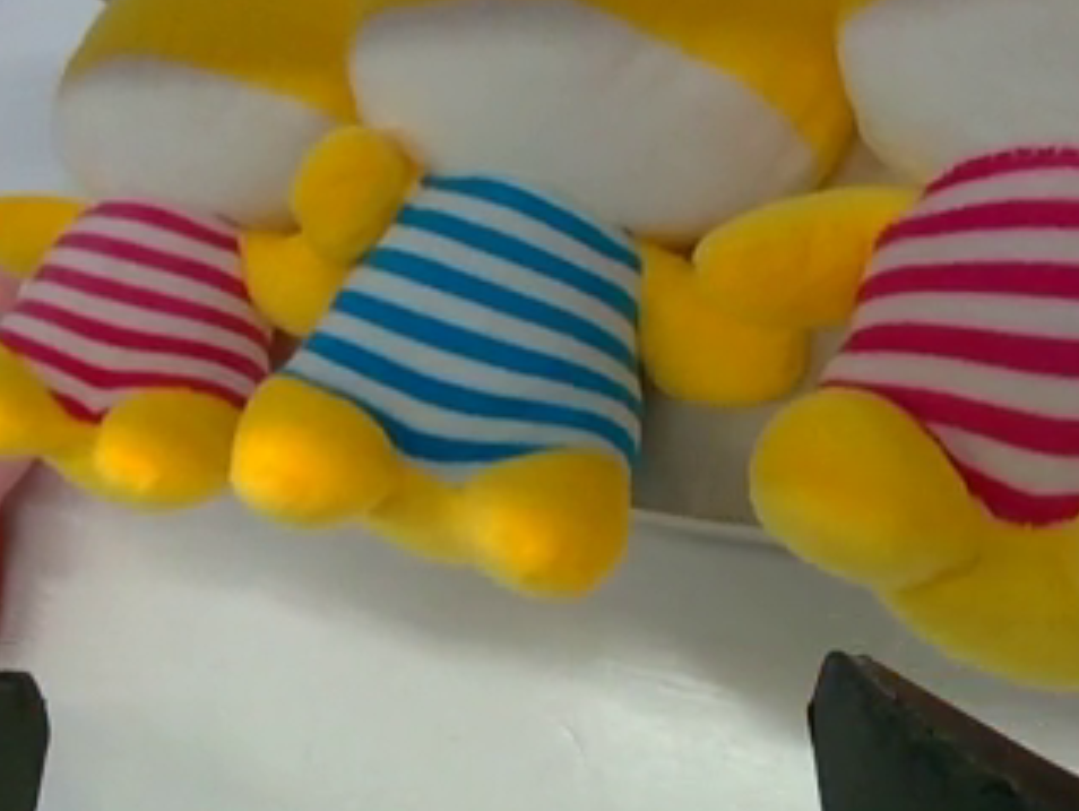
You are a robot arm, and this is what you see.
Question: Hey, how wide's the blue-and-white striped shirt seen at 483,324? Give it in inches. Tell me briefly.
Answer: For the blue-and-white striped shirt seen at 483,324, the width is 2.8 inches.

